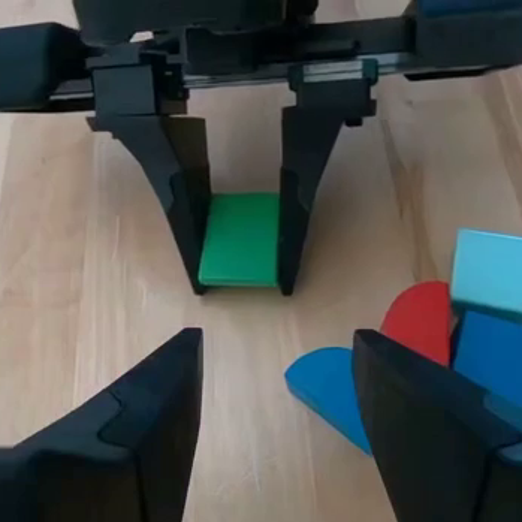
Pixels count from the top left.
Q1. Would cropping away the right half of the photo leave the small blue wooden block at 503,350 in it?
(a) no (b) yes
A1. (a)

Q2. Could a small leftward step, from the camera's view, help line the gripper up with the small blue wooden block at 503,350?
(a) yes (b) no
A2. (b)

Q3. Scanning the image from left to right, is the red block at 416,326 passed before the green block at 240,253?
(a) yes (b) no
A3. (b)

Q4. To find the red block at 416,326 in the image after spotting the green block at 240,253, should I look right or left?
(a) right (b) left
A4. (a)

